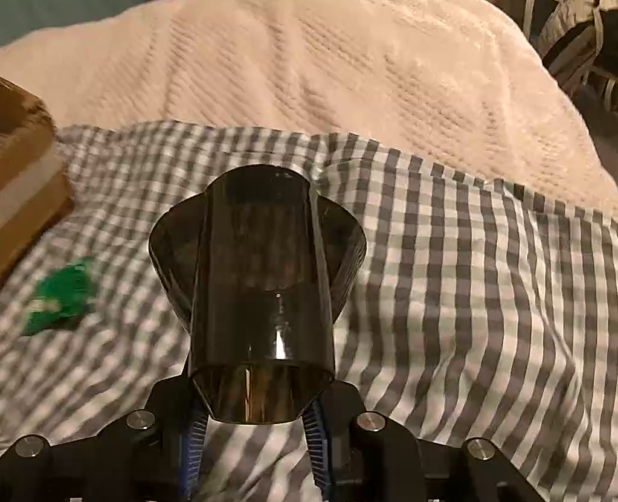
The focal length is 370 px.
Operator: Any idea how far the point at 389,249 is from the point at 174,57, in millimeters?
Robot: 381 millimeters
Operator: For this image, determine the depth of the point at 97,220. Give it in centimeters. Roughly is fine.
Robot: 30 centimeters
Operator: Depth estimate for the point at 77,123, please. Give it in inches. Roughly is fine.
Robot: 16 inches
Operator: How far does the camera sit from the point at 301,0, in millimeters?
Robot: 435 millimeters
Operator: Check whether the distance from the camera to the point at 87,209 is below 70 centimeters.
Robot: yes
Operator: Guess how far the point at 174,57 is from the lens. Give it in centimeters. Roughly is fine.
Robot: 42 centimeters
